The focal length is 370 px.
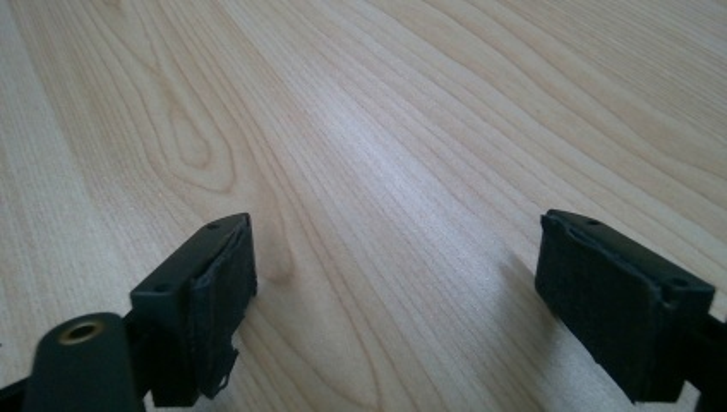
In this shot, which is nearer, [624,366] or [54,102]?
[624,366]

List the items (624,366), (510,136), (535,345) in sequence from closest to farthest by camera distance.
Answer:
(624,366), (535,345), (510,136)

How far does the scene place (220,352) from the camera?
0.216ft

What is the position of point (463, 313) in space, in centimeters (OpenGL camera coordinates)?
(2.7, -2.9, -9.9)

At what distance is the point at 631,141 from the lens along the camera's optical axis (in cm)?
12.8

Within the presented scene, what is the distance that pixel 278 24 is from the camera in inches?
6.23

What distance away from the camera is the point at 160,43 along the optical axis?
15.2 centimetres

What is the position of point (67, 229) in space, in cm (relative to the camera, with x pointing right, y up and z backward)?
(-8.8, -0.7, -11.0)

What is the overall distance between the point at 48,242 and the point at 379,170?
10.1 cm

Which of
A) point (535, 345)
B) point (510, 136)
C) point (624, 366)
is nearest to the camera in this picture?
point (624, 366)

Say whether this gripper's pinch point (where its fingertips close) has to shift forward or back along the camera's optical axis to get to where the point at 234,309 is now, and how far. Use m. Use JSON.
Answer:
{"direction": "back", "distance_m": 0.039}

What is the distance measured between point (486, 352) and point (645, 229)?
6.4cm

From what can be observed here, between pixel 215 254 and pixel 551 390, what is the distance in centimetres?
8.4

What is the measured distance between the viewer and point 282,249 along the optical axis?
0.107m

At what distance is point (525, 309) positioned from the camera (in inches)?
3.91

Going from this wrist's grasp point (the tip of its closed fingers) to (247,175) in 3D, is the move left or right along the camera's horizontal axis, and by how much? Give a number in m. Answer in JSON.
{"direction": "left", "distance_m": 0.046}

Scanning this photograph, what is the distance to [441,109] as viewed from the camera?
0.442 ft

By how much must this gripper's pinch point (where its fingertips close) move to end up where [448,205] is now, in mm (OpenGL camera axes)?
(18, 7, -3)

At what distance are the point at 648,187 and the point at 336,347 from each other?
0.110m

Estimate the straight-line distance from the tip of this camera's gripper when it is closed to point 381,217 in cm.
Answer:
0.4

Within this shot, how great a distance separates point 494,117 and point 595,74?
0.162 ft

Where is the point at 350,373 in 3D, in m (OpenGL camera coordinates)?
(-0.003, -0.041, -0.091)

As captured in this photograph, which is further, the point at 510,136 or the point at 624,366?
the point at 510,136

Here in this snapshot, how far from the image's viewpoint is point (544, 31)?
15.7 centimetres

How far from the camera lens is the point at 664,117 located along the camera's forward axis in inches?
5.26

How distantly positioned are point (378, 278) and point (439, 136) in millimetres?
55
